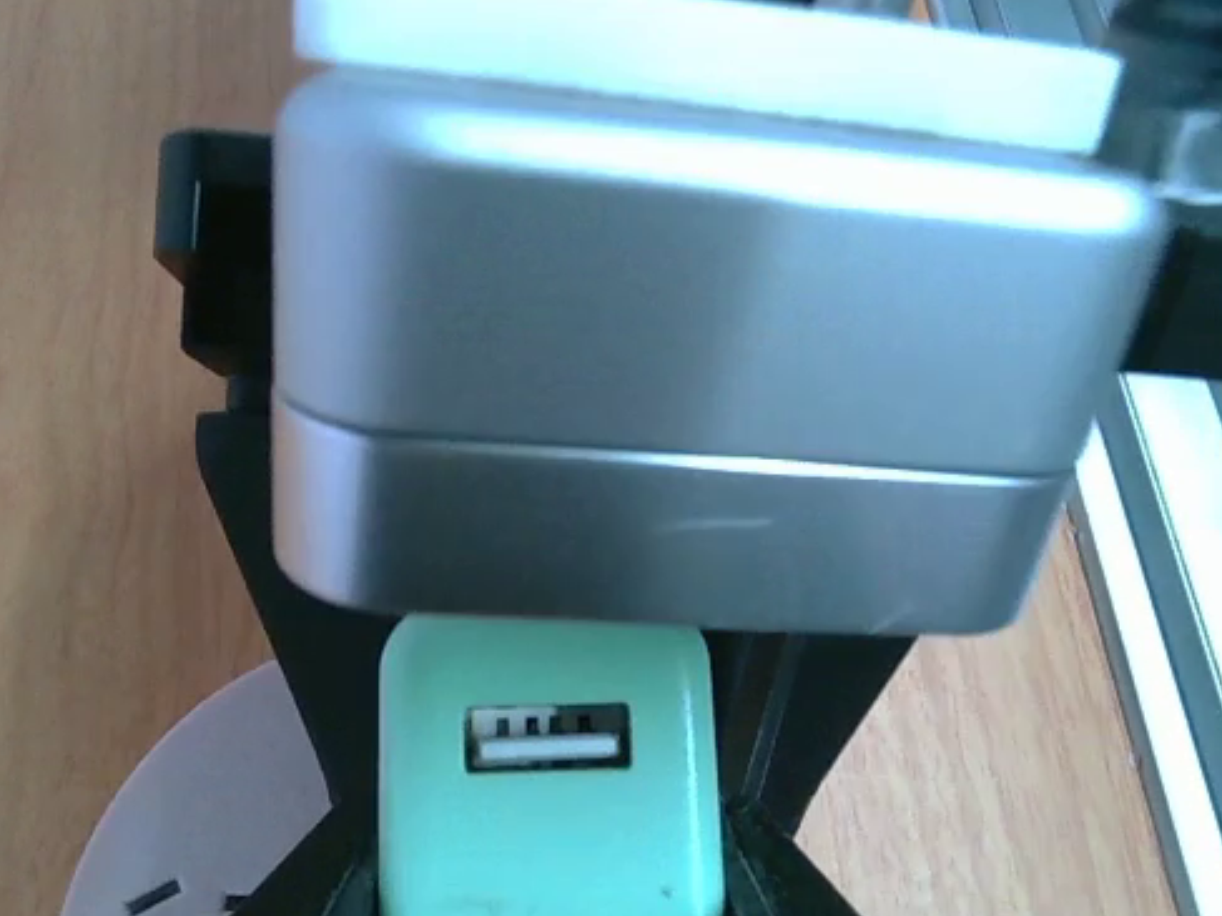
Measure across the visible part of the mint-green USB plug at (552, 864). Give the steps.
True size ≈ 2.5 cm
Endpoints: (380, 864), (721, 864)
Apparent size = 721 - 380 = 341 px
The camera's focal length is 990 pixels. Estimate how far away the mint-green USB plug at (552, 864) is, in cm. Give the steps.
Depth = focal length * true size / apparent size = 990 * 2.5 / 341 = 7.3 cm
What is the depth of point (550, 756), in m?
0.075
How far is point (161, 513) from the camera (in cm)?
20.3
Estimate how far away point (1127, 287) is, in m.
0.047
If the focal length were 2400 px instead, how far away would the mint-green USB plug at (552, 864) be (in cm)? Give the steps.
Depth = focal length * true size / apparent size = 2400 * 2.5 / 341 = 17.6 cm
